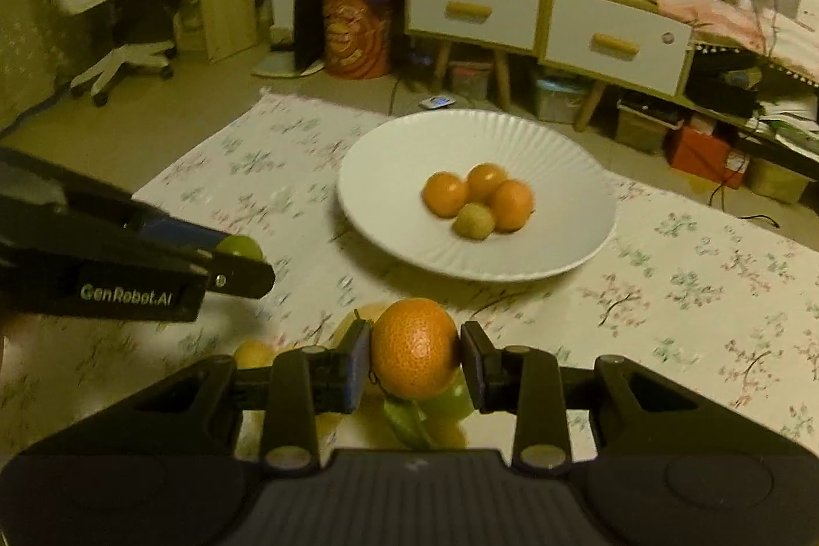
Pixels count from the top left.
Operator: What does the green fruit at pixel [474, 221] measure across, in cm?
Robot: approximately 2.8 centimeters
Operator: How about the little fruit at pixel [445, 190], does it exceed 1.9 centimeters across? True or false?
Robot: true
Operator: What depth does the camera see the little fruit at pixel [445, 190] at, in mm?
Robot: approximately 324 millimeters
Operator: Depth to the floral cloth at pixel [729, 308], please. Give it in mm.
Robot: approximately 268 millimeters
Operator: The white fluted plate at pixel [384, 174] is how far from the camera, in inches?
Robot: approximately 13.6 inches
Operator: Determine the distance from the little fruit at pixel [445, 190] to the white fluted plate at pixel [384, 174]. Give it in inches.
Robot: approximately 2.1 inches
